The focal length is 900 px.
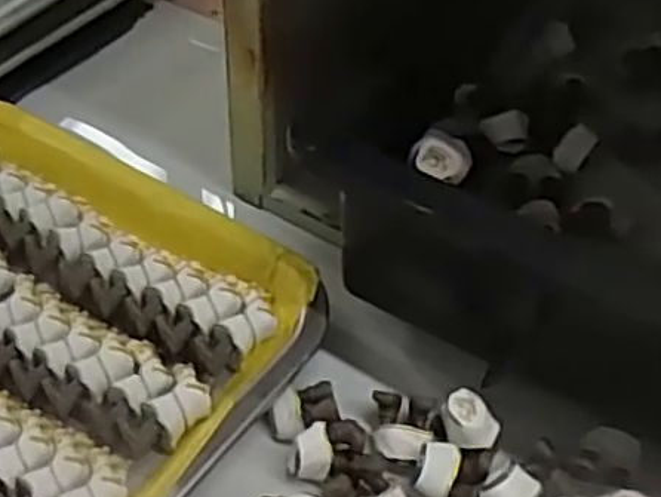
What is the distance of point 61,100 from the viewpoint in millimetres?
519

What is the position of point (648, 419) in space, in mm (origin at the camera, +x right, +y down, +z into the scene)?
(118, 66, 365)

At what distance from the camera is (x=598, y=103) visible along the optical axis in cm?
43.6

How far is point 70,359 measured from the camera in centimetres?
35.8

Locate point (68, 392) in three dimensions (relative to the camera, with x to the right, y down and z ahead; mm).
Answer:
(-104, 57, 346)

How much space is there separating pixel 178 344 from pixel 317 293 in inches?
2.51

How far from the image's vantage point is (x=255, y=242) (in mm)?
407

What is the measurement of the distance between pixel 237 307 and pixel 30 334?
0.089 meters

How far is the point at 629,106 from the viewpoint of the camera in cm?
43.8

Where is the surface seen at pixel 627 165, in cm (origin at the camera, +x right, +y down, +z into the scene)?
(12.2, -3.3, 41.4)

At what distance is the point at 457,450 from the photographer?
343 mm

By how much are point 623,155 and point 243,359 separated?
0.184m

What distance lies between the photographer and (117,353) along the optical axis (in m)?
0.363

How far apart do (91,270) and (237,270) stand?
0.065m

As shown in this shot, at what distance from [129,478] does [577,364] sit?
0.179 meters

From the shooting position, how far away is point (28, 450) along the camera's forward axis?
13.00 inches

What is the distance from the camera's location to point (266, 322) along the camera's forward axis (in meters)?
0.376
